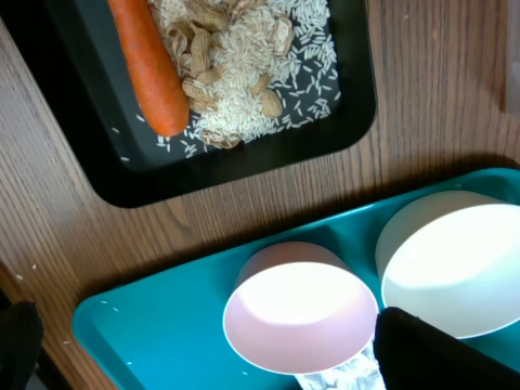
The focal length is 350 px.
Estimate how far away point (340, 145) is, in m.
0.222
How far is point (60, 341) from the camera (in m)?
0.375
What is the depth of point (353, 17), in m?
0.193
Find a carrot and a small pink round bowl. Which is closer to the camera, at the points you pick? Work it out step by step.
Carrot: at (156, 81), depth ≈ 21.6 cm
Small pink round bowl: at (300, 309), depth ≈ 32.2 cm
Comparison: 21.6 < 32.2
Answer: carrot
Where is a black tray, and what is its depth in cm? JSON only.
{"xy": [62, 28], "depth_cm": 22.7}
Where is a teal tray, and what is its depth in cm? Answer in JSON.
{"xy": [148, 324], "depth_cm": 34.9}
